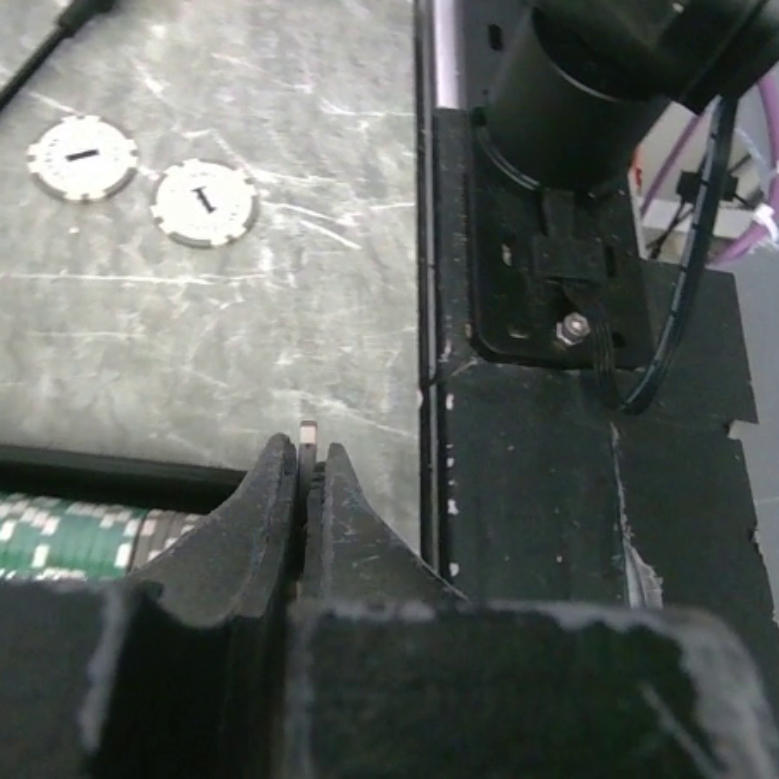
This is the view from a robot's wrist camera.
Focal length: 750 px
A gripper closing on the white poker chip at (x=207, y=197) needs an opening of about 38 millimeters.
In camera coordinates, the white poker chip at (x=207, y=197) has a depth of 286 millimeters.
